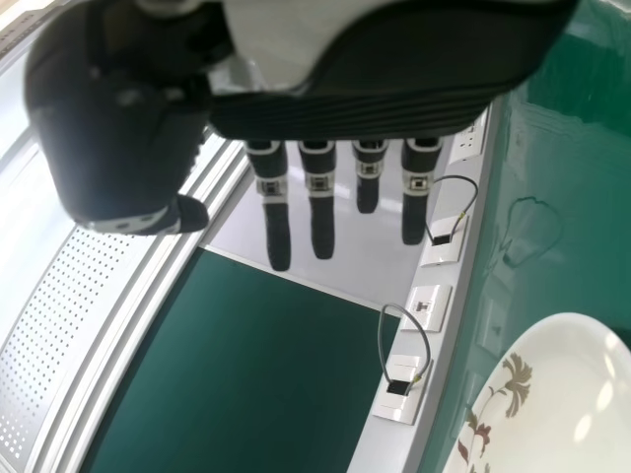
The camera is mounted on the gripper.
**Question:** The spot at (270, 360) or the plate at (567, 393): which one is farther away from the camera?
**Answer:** The spot at (270, 360).

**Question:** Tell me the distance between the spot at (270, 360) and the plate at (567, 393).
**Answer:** Roughly 597mm.

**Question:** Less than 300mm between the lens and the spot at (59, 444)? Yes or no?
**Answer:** No.

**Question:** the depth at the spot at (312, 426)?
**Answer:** Roughly 615mm.

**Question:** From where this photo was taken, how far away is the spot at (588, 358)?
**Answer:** Roughly 153mm.

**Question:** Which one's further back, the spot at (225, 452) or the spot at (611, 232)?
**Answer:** The spot at (225, 452).

